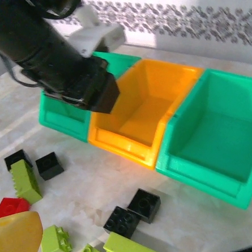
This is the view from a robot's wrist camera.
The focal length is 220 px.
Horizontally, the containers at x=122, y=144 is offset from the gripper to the left.
